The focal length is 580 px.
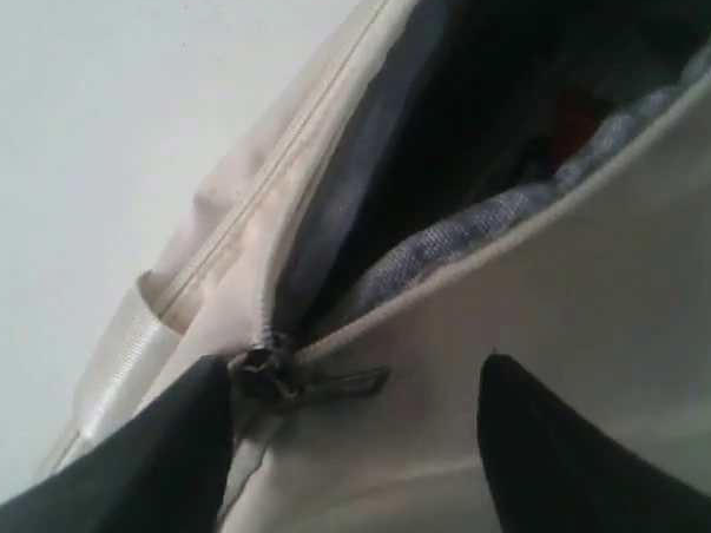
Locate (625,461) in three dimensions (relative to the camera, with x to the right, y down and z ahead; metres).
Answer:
(0.037, 0.027, 0.082)

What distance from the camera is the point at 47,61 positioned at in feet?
1.172

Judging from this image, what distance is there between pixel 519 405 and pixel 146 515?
0.059 meters

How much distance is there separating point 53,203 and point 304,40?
0.585 ft

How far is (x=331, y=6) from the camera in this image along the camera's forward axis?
343 millimetres

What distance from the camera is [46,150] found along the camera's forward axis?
0.349 meters

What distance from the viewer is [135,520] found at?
0.237 ft

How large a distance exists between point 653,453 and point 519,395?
0.506 feet

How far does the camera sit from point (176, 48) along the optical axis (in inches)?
13.77

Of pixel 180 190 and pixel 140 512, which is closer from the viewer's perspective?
pixel 140 512

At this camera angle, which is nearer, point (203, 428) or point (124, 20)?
point (203, 428)

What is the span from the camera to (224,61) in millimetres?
346

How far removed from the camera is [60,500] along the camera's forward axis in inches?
2.79

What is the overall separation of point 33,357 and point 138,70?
0.180m

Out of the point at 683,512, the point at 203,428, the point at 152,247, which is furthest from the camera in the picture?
the point at 152,247

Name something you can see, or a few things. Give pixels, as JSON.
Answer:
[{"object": "grey zipper slider", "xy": [268, 373]}]

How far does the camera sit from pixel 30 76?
35.7cm

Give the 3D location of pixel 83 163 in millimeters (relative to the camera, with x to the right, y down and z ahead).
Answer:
(-163, -62, 346)
